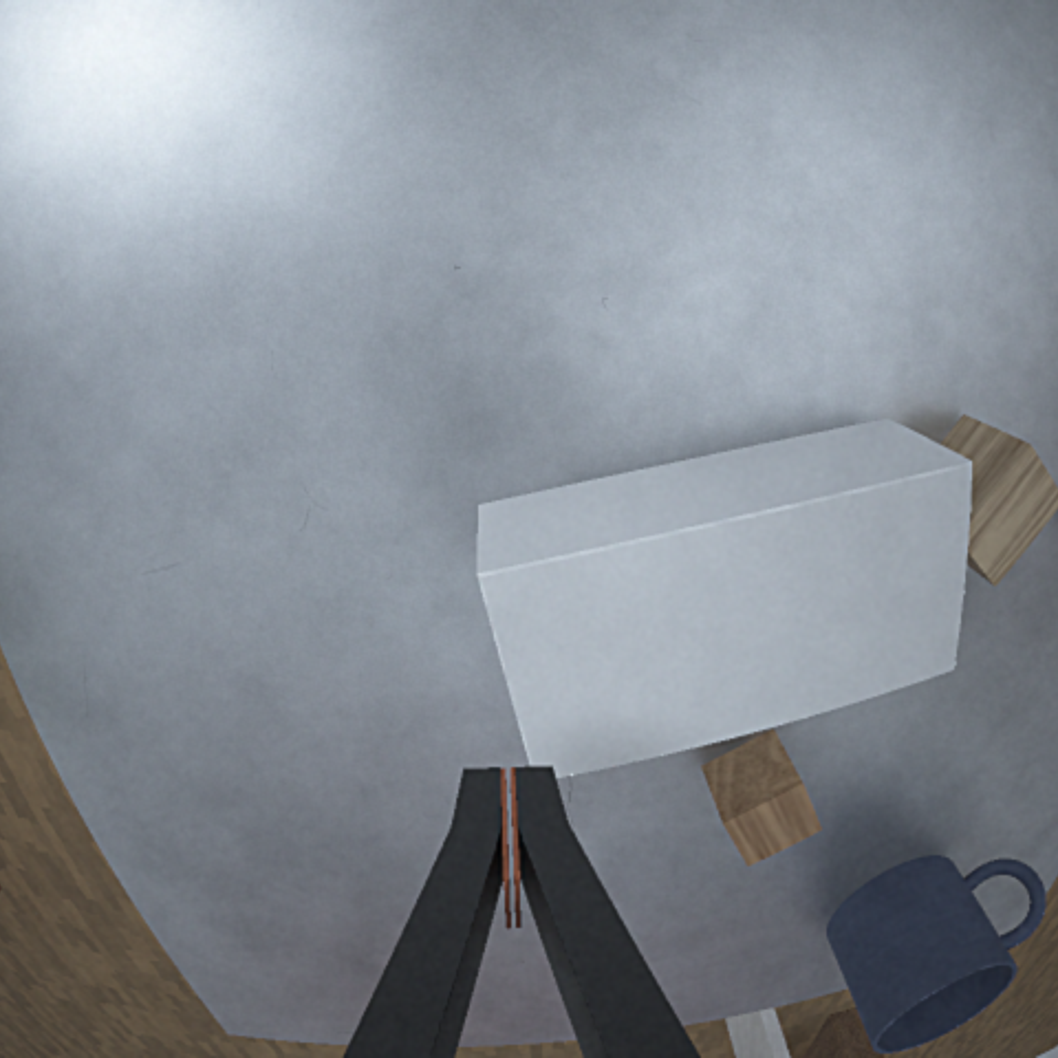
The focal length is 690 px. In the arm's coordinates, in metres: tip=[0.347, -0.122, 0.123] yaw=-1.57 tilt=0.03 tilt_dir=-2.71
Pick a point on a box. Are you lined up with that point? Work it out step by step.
Box: at (726, 591)
Spot straight below the gripper: (500, 614)
Error right in the image ≈ 0.061 m
Error up in the image ≈ 0.033 m
Image right, in the arm's axes = (cos(yaw), sin(yaw)) = (cos(-1.57), sin(-1.57)) = (0.001, -1.000)
Image up, in the arm's axes = (-sin(yaw), cos(yaw)) = (1.000, 0.001)
Move = error right * image right + error up * image up = 0.061 * (0.001, -1.000) + 0.033 * (1.000, 0.001) = (0.033, -0.061) m
Goal = tip + move = (0.347, -0.122) + (0.033, -0.061) = (0.380, -0.183) m
Length of the move = sqrt(0.033^2 + (-0.061)^2) = 0.069 m
Lined up (within 0.02 m)? 0.069 >= 0.02, so no
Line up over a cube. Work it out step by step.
Cube: at (761, 799)
Spot straight below the gripper: (500, 614)
Error right in the image ≈ 0.098 m
Error up in the image ≈ -0.070 m
Image right, in the arm's axes = (cos(yaw), sin(yaw)) = (cos(-1.57), sin(-1.57)) = (0.001, -1.000)
Image up, in the arm's axes = (-sin(yaw), cos(yaw)) = (1.000, 0.001)
Move = error right * image right + error up * image up = 0.098 * (0.001, -1.000) + (-0.070) * (1.000, 0.001) = (-0.070, -0.098) m
Goal = tip + move = (0.347, -0.122) + (-0.070, -0.098) = (0.277, -0.220) m
Length of the move = sqrt((-0.070)^2 + (-0.098)^2) = 0.120 m
Already lined up (within 0.02 m)? 0.120 >= 0.02, so no
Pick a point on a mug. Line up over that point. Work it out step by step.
Mug: at (926, 948)
Spot straight below the gripper: (500, 614)
Error right in the image ≈ 0.210 m
Error up in the image ≈ -0.182 m
Image right, in the arm's axes = (cos(yaw), sin(yaw)) = (cos(-1.57), sin(-1.57)) = (0.001, -1.000)
Image up, in the arm's axes = (-sin(yaw), cos(yaw)) = (1.000, 0.001)
Move = error right * image right + error up * image up = 0.210 * (0.001, -1.000) + (-0.182) * (1.000, 0.001) = (-0.182, -0.210) m
Goal = tip + move = (0.347, -0.122) + (-0.182, -0.210) = (0.165, -0.332) m
Length of the move = sqrt((-0.182)^2 + (-0.210)^2) = 0.278 m
Already lined up (within 0.02 m)? 0.278 >= 0.02, so no
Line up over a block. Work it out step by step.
Block: at (1001, 494)
Spot straight below the gripper: (500, 614)
Error right in the image ≈ 0.164 m
Error up in the image ≈ 0.055 m
Image right, in the arm's axes = (cos(yaw), sin(yaw)) = (cos(-1.57), sin(-1.57)) = (0.001, -1.000)
Image up, in the arm's axes = (-sin(yaw), cos(yaw)) = (1.000, 0.001)
Move = error right * image right + error up * image up = 0.164 * (0.001, -1.000) + 0.055 * (1.000, 0.001) = (0.055, -0.164) m
Goal = tip + move = (0.347, -0.122) + (0.055, -0.164) = (0.402, -0.286) m
Length of the move = sqrt(0.055^2 + (-0.164)^2) = 0.173 m
Already lined up (within 0.02 m)? 0.173 >= 0.02, so no
